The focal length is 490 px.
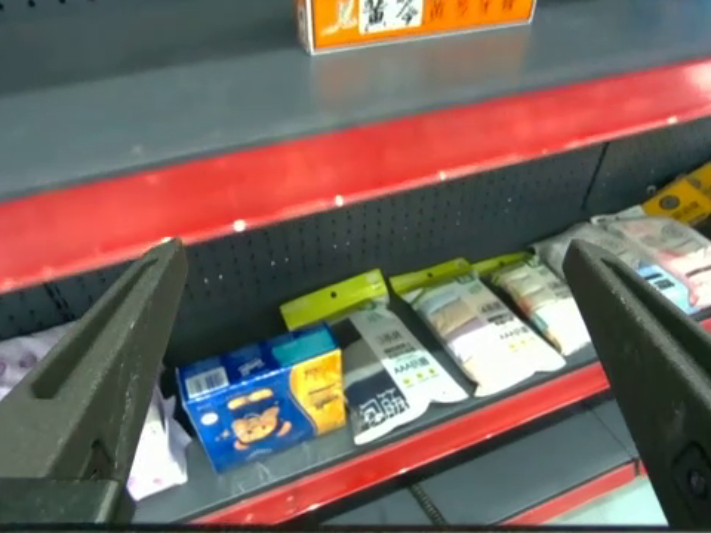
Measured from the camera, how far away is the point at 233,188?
10.17 inches

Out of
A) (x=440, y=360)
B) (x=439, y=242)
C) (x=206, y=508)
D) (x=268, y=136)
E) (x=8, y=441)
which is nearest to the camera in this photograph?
(x=8, y=441)

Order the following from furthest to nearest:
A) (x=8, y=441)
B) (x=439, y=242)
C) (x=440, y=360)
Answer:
1. (x=439, y=242)
2. (x=440, y=360)
3. (x=8, y=441)

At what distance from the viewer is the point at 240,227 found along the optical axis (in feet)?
0.86

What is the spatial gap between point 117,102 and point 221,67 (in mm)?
78

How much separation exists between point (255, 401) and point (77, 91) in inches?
12.47

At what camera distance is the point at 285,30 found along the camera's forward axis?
1.314 feet

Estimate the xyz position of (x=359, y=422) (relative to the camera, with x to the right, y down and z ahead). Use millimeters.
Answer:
(5, 181, 562)

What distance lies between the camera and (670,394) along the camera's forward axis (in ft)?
0.29

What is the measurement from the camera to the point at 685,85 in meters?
0.34

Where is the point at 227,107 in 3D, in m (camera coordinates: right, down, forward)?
(-0.075, -0.094, 0.285)

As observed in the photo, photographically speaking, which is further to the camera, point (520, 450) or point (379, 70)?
point (520, 450)

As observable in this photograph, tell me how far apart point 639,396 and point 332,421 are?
49.8 centimetres

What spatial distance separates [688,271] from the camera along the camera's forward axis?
2.369 feet

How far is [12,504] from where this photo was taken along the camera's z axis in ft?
0.20

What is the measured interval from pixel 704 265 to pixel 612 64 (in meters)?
0.56

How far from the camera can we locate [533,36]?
0.37 meters

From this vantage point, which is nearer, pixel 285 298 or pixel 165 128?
pixel 165 128

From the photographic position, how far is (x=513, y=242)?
0.86 metres

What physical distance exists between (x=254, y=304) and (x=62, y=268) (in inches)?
18.58

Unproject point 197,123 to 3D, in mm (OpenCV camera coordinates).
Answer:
(-88, -80, 271)

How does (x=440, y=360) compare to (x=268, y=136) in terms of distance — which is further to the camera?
(x=440, y=360)

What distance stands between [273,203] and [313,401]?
0.31m
